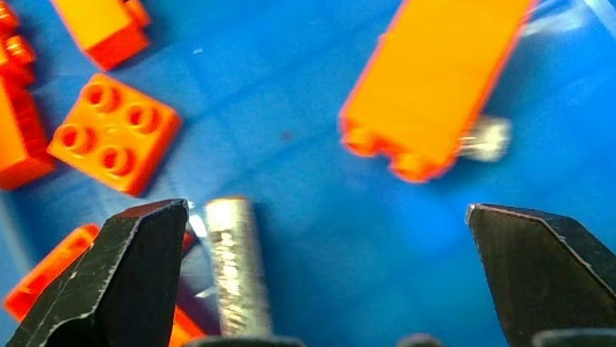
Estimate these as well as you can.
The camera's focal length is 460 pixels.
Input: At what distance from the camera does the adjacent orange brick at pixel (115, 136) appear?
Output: About 14.0 centimetres
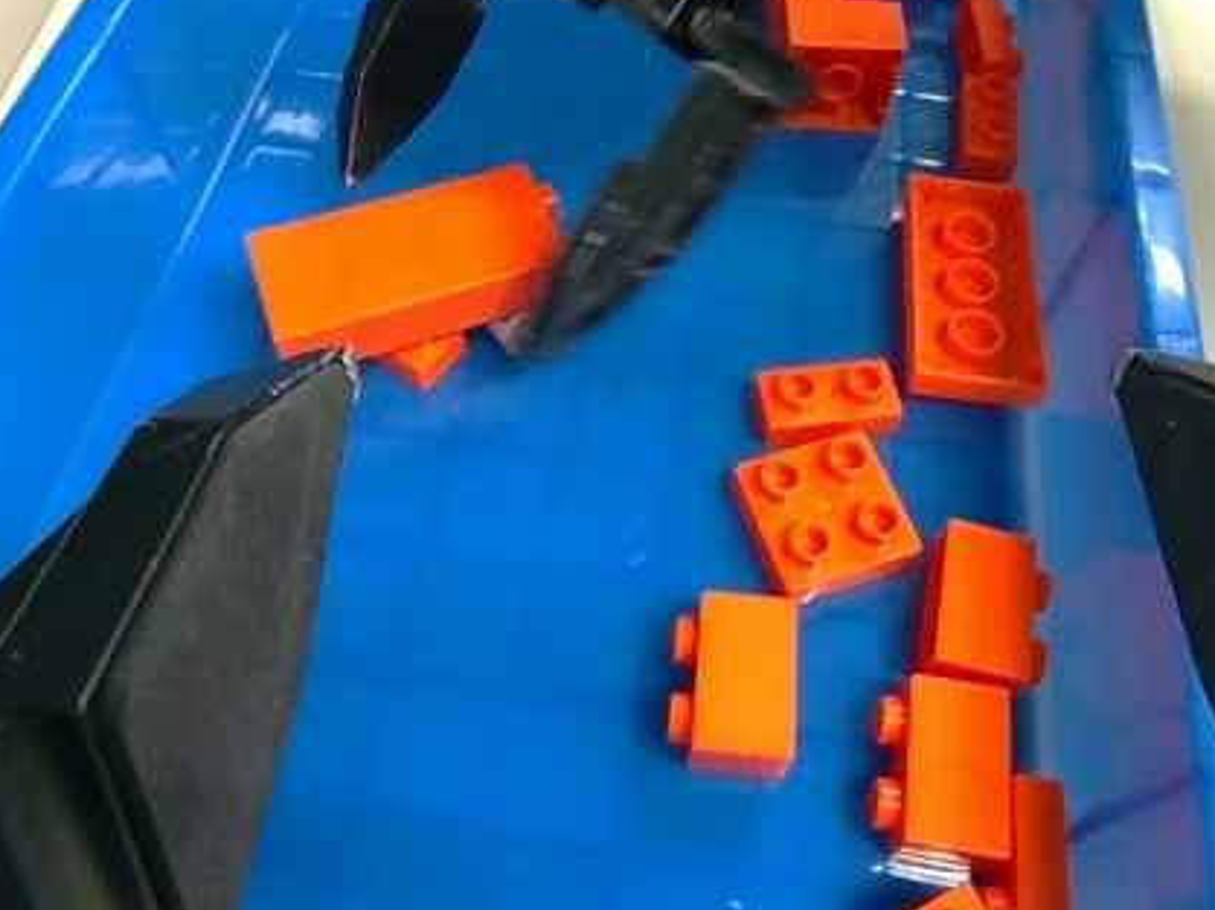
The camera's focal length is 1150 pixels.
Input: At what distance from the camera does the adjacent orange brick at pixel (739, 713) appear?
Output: About 20.0 centimetres
